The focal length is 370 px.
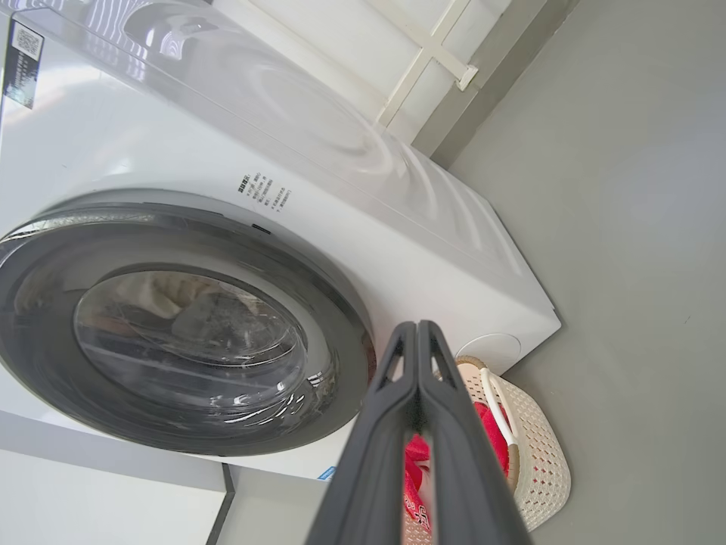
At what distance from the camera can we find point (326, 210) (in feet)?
1.368

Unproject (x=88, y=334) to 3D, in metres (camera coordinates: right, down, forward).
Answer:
(-0.364, 0.082, 0.527)

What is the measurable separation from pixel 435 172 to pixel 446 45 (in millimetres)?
695

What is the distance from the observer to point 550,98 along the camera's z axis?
33.01 inches

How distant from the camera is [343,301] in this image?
0.447 meters

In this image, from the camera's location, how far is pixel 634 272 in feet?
1.577

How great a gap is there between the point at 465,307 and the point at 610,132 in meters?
0.446

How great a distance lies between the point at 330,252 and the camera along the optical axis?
0.450m

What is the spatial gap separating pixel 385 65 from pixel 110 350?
1.078m

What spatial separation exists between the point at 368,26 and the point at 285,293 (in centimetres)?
103.3

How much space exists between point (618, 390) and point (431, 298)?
264 millimetres

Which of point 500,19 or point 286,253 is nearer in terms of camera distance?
point 286,253

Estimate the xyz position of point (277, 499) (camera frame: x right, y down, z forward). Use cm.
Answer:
(-28.7, 76.2, 128.1)

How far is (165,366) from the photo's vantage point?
620 millimetres

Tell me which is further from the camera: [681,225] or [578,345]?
[578,345]

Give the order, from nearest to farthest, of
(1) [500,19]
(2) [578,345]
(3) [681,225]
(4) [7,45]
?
(4) [7,45] → (3) [681,225] → (2) [578,345] → (1) [500,19]

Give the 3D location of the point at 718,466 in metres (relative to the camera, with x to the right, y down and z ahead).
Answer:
(0.345, 0.190, 0.318)

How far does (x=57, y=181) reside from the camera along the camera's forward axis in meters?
0.398

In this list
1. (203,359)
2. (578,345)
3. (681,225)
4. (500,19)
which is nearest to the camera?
(681,225)

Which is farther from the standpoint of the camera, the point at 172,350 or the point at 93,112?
the point at 172,350

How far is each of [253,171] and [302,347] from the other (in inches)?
9.87

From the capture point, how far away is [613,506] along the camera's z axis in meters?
0.392

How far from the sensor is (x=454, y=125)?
111.9 centimetres
